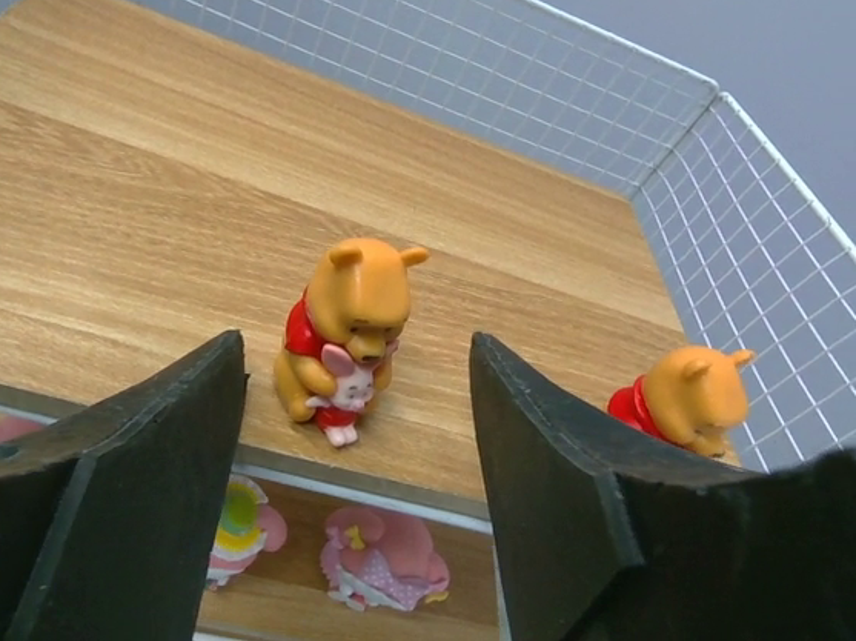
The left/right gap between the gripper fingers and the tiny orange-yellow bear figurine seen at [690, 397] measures 8.5 centimetres to the right.
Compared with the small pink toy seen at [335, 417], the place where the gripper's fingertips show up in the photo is higher.
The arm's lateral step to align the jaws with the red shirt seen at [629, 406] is 7.6 centimetres to the right.
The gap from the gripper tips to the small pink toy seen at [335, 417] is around 1.8 centimetres.
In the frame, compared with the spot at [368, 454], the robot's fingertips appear higher.
